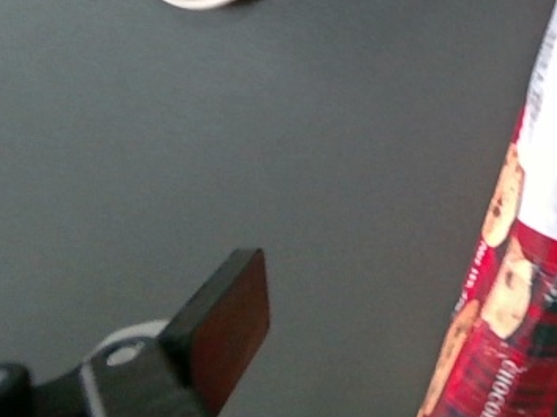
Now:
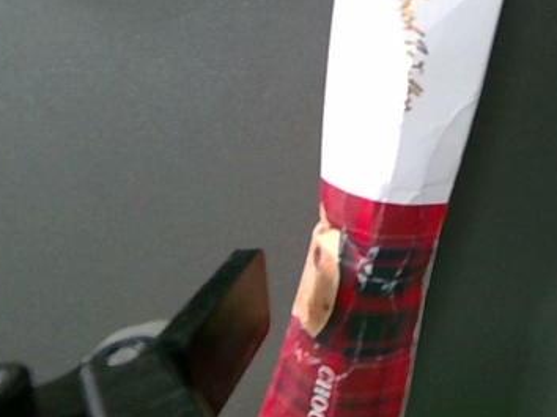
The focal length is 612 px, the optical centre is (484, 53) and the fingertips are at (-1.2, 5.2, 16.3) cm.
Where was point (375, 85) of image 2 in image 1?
out of view
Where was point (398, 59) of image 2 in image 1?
out of view
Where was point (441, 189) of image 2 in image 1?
out of view
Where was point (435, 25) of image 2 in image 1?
out of view
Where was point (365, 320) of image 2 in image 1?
[546, 330]
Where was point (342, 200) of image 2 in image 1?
[538, 239]
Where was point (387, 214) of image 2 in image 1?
out of view
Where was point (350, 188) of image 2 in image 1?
[545, 231]
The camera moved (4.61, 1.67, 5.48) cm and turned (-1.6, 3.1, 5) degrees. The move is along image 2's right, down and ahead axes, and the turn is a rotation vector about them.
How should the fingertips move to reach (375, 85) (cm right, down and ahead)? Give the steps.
In image 1: out of view, so can't triangulate
Estimated depth ≈ 15.2 cm
Right of the camera = (x - centre x) · depth / focal length = (375 - 484) · 15.2 / 612 = -2.7 cm
Down from the camera = (y - centre y) · depth / focal length = (85 - 53) · 15.2 / 612 = 0.8 cm
From the fingertips = (right, down, depth) - fingertips = (-2.7, 0.8, 15.2) - (-1.2, 5.2, 16.3) = (-1.5, -4.4, -1.1) cm
Would the fingertips close on that exact spot? no
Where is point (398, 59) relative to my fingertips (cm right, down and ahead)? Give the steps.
In image 1: out of view, so can't triangulate
Estimated depth ≈ 15.0 cm
Right of the camera = (x - centre x) · depth / focal length = (398 - 484) · 15.0 / 612 = -2.1 cm
Down from the camera = (y - centre y) · depth / focal length = (59 - 53) · 15.0 / 612 = 0.1 cm
From the fingertips = (right, down, depth) - fingertips = (-2.1, 0.1, 15.0) - (-1.2, 5.2, 16.3) = (-0.9, -5.1, -1.3) cm
Would the fingertips close on that exact spot? no
